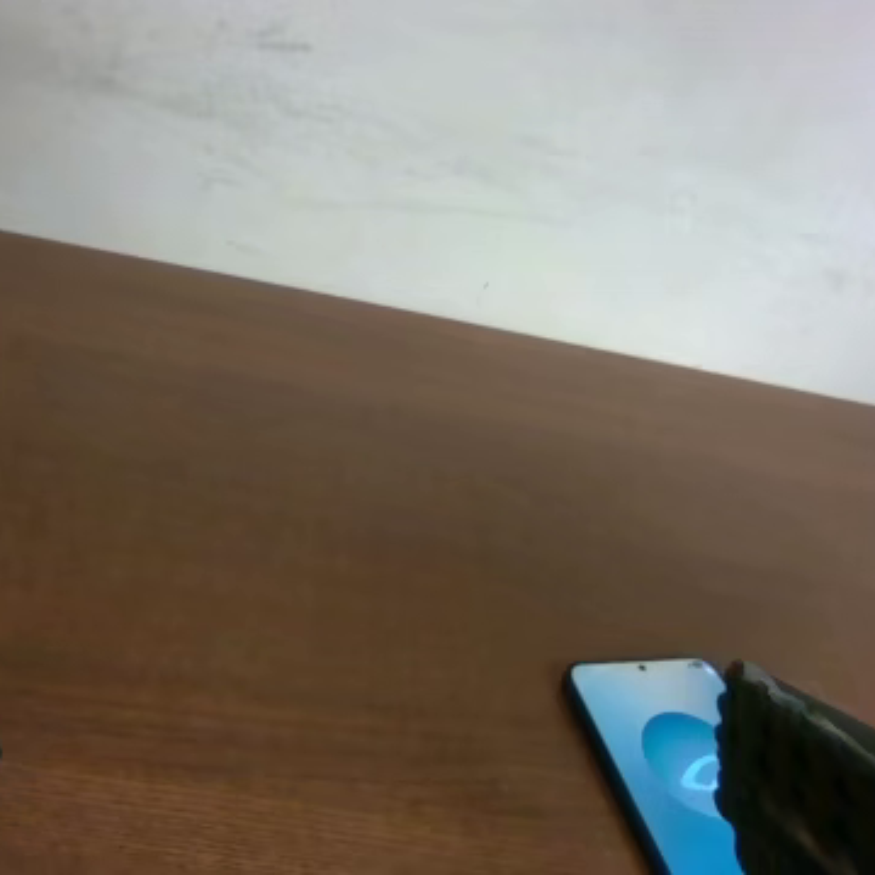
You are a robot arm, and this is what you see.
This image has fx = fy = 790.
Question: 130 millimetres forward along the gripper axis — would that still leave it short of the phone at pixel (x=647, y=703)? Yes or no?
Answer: Yes.

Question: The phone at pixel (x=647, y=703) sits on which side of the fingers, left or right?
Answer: Pretty sure it's right.

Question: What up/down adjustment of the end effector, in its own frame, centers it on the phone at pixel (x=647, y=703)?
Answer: It's 168 millimetres down in the gripper's frame.

